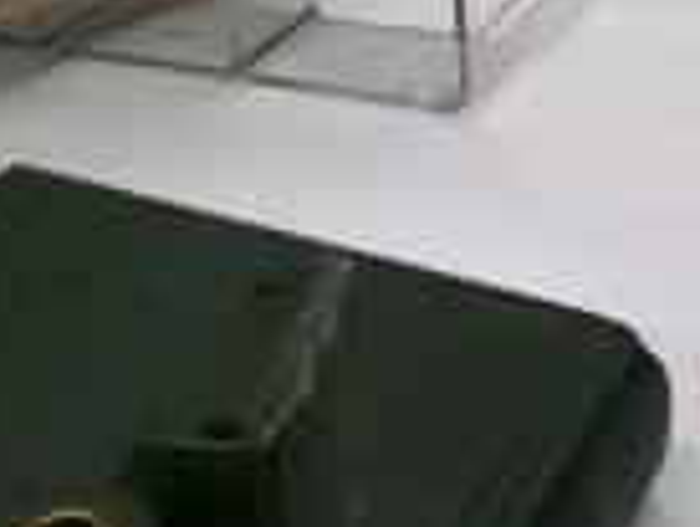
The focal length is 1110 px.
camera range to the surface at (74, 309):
8.3 in
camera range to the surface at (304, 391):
3.4 in
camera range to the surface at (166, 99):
14.2 in
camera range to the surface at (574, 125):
12.5 in
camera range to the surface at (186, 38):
15.4 in
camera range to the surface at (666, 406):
7.3 in
